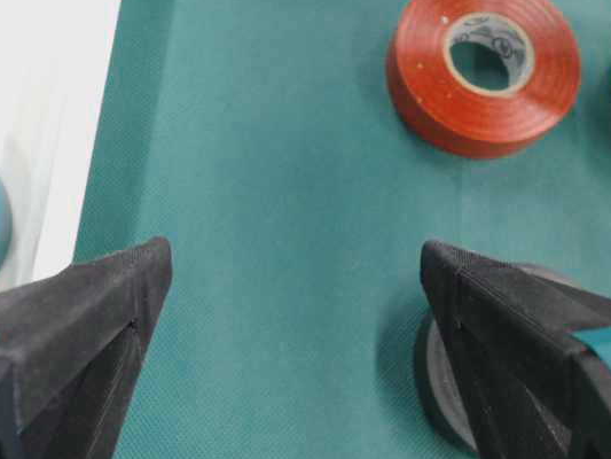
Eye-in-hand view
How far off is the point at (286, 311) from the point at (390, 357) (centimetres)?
4.1 cm

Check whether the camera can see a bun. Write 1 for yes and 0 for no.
0

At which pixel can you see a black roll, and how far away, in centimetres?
(437, 387), 24.6 cm

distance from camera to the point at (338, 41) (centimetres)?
29.9 cm

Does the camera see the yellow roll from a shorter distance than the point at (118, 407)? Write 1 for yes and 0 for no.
Yellow roll not found

